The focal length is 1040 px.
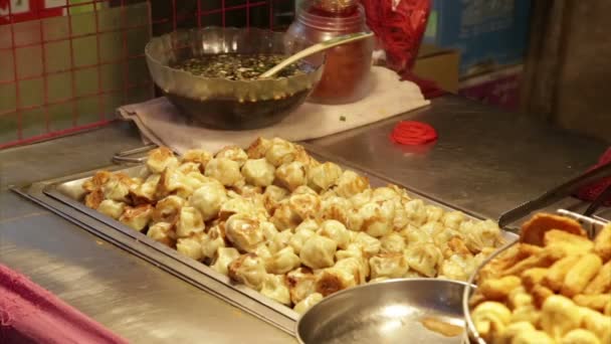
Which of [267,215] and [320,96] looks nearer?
[267,215]

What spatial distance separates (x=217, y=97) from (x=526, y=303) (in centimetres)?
99

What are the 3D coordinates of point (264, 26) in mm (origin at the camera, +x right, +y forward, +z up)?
(-89, 2283, 319)

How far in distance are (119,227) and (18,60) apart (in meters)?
0.55

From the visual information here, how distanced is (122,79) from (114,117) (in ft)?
0.28

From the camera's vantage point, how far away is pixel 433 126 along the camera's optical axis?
6.81 feet

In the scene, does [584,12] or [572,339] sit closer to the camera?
[572,339]

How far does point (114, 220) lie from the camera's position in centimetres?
158

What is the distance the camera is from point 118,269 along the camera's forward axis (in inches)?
57.2

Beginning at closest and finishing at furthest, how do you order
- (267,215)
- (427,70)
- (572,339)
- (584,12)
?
(572,339)
(267,215)
(427,70)
(584,12)

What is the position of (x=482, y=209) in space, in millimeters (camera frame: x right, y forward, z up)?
(287, 1683, -61)

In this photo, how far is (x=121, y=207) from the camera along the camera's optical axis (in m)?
1.63

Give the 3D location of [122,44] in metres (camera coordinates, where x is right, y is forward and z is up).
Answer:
(-0.37, 2.08, 0.25)

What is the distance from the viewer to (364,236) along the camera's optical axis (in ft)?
4.86

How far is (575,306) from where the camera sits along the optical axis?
3.05 feet

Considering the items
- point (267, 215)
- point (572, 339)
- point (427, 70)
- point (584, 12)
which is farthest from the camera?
point (584, 12)

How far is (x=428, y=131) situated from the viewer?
2004 millimetres

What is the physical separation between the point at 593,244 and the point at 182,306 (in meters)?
0.57

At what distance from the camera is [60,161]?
1845mm

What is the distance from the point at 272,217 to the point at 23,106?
0.71 m

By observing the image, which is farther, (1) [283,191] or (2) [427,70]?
(2) [427,70]

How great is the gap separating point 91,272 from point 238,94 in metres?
0.51

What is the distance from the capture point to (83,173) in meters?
1.77
